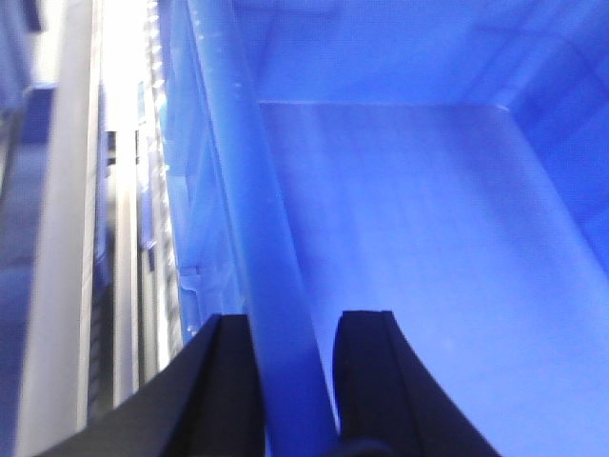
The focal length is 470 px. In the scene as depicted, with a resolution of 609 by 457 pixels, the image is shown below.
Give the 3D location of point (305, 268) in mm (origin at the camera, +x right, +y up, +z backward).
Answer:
(8, -40, -311)

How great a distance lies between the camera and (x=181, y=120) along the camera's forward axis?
24.3 cm

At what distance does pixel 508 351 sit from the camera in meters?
0.304

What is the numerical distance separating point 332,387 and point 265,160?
2.79 inches

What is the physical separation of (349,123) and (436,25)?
9.3 centimetres

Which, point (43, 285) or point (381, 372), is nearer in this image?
point (381, 372)

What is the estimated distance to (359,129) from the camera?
14.60 inches

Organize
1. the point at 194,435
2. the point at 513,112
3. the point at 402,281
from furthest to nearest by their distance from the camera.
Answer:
the point at 513,112 > the point at 402,281 > the point at 194,435

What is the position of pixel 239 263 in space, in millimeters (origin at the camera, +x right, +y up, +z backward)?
(-14, -15, -125)

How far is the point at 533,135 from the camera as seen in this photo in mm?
402

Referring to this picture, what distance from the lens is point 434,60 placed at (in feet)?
1.154

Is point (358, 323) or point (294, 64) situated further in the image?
point (294, 64)

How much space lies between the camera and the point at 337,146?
360 millimetres

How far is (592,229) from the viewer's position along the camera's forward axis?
0.359 m

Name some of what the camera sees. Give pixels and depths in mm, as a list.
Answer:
- bin (428, 239): 339 mm

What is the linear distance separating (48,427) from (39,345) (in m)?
0.052

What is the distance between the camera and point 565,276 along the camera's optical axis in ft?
1.138

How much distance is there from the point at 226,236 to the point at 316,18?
205 millimetres
